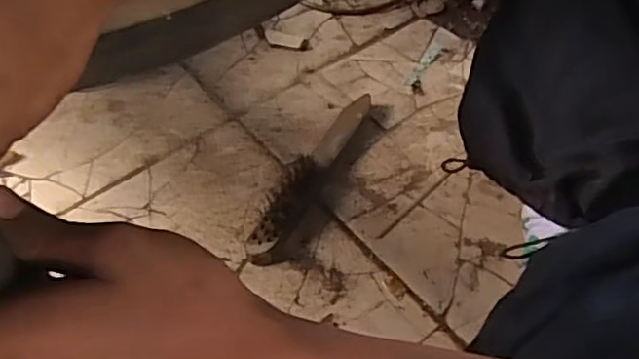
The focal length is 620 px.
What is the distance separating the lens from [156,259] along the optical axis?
0.233 m

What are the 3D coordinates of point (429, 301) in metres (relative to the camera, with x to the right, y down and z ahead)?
(0.098, 0.110, 0.557)

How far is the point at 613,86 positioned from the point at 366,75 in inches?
12.78

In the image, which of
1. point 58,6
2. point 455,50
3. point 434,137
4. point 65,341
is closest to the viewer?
point 58,6

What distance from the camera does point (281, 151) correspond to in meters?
0.691

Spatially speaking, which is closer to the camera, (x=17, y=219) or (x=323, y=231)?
(x=17, y=219)

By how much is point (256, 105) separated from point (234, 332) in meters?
0.530

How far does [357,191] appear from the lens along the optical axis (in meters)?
0.645

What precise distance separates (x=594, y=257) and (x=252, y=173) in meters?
0.375

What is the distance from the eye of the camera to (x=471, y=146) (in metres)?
0.579

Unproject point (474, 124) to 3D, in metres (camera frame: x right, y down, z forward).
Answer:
(0.141, -0.050, 0.564)

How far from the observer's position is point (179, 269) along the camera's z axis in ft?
0.770

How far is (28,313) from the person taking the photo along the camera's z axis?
0.215 meters

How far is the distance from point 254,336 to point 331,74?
22.13 inches

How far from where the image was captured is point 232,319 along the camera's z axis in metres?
0.232

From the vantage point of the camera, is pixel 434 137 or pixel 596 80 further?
pixel 434 137

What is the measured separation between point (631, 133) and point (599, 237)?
0.105 meters

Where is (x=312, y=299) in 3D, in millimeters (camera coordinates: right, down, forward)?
(-7, 110, 570)

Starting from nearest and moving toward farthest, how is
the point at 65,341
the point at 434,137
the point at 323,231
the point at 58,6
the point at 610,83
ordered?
1. the point at 58,6
2. the point at 65,341
3. the point at 610,83
4. the point at 323,231
5. the point at 434,137

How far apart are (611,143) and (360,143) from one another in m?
0.277

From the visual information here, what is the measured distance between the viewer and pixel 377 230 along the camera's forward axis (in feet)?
2.001

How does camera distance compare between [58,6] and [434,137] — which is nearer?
[58,6]

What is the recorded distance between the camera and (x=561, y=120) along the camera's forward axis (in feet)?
1.642
